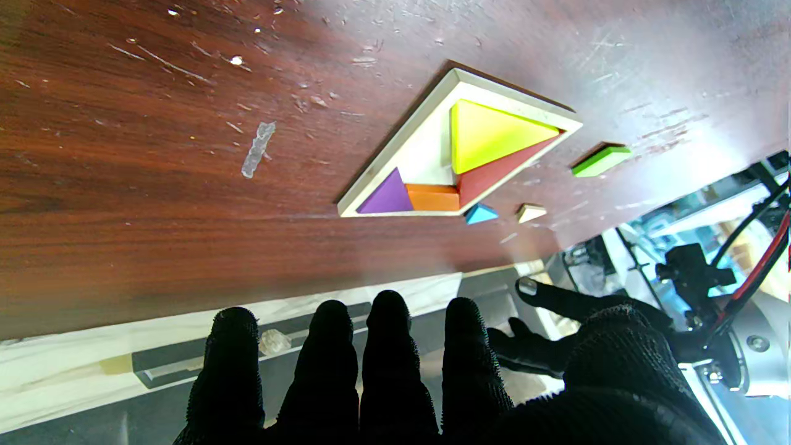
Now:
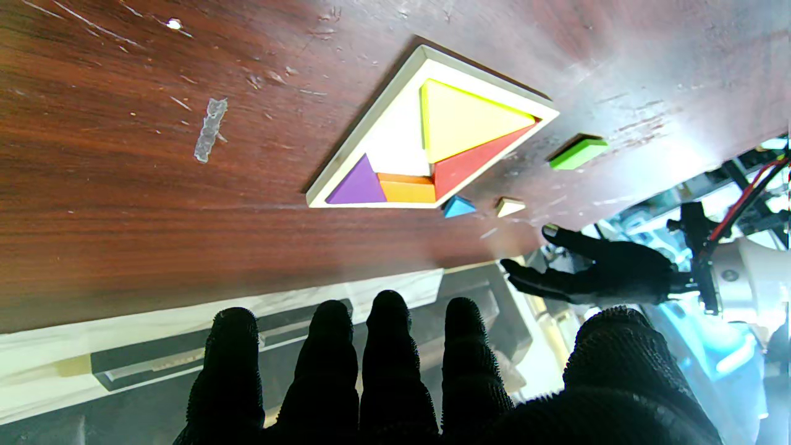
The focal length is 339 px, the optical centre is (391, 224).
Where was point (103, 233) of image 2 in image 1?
[153, 242]
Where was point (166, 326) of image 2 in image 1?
[200, 328]
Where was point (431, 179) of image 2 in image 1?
[456, 189]
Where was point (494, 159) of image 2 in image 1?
[517, 169]
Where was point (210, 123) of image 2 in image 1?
[258, 144]
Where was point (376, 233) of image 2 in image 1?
[400, 240]
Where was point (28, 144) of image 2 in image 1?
[101, 166]
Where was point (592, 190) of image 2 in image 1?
[614, 195]
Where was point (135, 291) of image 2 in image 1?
[174, 295]
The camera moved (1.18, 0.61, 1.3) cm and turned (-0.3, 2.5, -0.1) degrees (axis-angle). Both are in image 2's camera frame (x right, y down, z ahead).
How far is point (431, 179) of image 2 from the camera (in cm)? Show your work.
Match in image 1: (456, 189)
Lens distortion: small
Without the rotation = (456, 189) rotated by (0.3, -2.5, 0.1) degrees = (441, 188)
Shift in x = 441 - 431 = 10 px
Pixels from centre = 441 - 391 = 50 px
Depth = (focal length · move right - pixels from centre · move ahead) / shift = (339 · 1.18 - 50 · 1.3) / 10 = (400.02 - 65) / 10 = 335.02 / 10 = 33.5 cm
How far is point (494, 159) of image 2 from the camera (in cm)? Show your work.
Match in image 1: (517, 169)
Lens distortion: small
Without the rotation = (517, 169) rotated by (0.3, -2.5, 0.1) degrees = (501, 168)
Shift in y = 168 - 159 = 9 px, too small to triangulate
Estimated depth ≈ 32.9 cm
